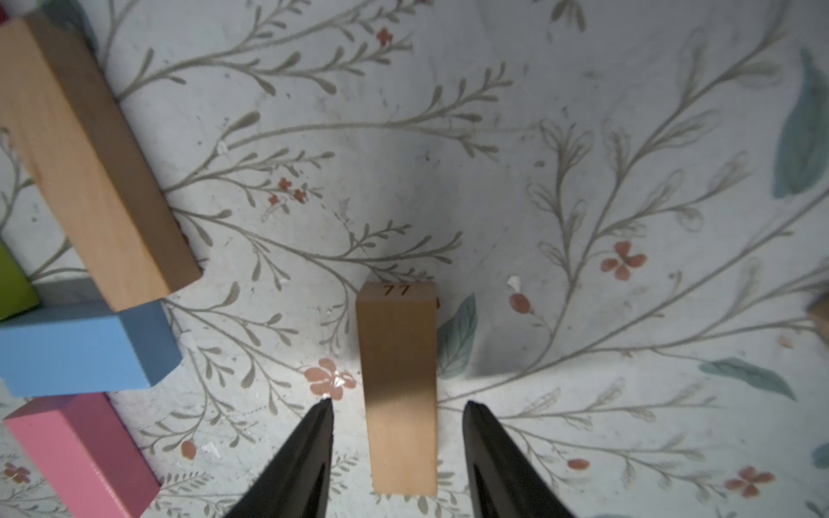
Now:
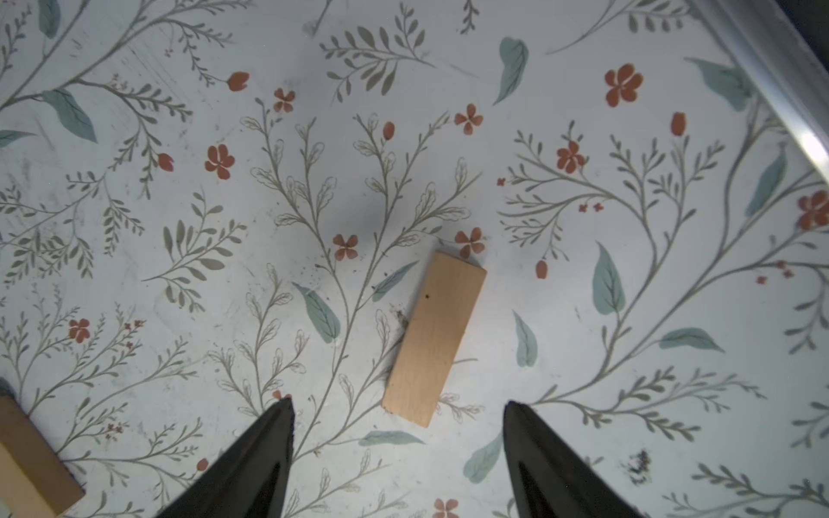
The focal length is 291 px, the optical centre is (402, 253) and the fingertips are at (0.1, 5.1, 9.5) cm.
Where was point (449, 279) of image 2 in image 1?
out of view
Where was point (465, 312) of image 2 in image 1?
out of view
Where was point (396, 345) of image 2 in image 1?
out of view
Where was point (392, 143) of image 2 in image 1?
out of view
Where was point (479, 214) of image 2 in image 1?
out of view
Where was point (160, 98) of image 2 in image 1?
out of view
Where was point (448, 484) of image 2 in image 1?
[781, 457]
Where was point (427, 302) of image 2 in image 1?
out of view
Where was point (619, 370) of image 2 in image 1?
out of view
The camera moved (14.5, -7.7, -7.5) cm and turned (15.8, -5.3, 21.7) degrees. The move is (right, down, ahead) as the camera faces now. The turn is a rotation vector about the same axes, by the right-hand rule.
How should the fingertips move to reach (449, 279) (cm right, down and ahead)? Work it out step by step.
In image 1: out of view, so can't triangulate
Estimated depth ≈ 13.1 cm
Right of the camera = (x - centre x) × depth / focal length = (449 - 402) × 13.1 / 291 = 2.1 cm
Down from the camera = (y - centre y) × depth / focal length = (279 - 253) × 13.1 / 291 = 1.2 cm
Offset = (right, down, depth) - fingertips = (2.1, 1.2, 13.1) - (0.1, 5.1, 9.5) = (2.0, -3.9, 3.6) cm
Between the fingers? no
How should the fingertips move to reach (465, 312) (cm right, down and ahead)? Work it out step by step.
In image 1: out of view, so can't triangulate
Estimated depth ≈ 13.1 cm
Right of the camera ≈ 2.8 cm
Down from the camera ≈ 2.5 cm
Offset = (right, down, depth) - fingertips = (2.8, 2.5, 13.1) - (0.1, 5.1, 9.5) = (2.7, -2.6, 3.6) cm
Between the fingers? no
